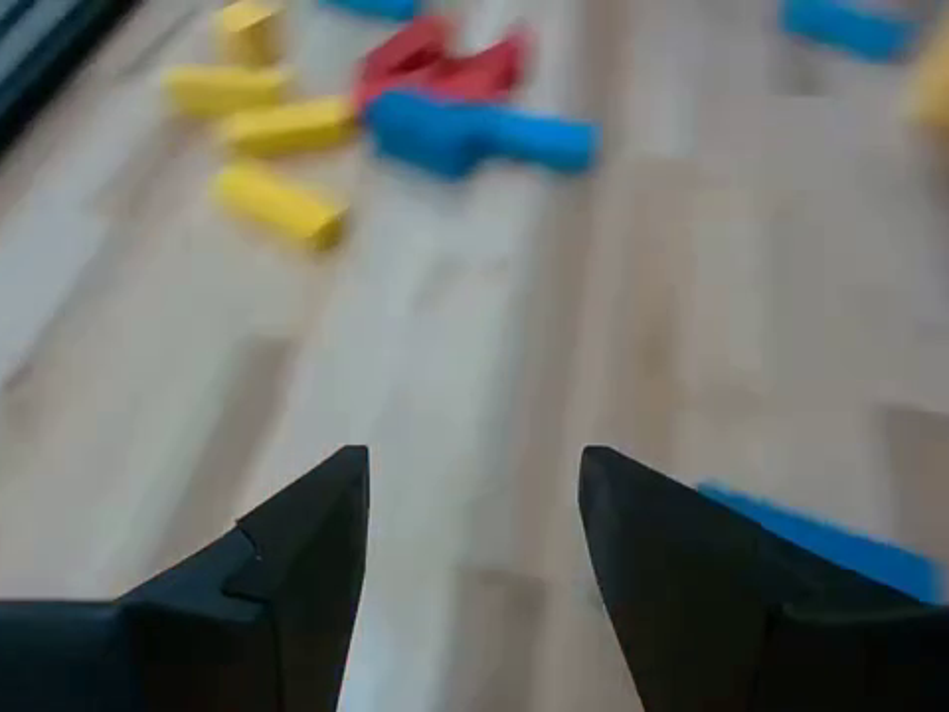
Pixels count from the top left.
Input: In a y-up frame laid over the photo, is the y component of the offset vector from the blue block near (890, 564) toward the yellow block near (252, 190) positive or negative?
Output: positive
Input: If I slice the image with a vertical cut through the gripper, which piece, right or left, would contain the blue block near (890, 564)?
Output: right
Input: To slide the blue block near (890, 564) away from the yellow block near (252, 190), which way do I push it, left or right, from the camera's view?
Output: right
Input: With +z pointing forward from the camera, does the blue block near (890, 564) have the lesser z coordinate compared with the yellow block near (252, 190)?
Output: yes
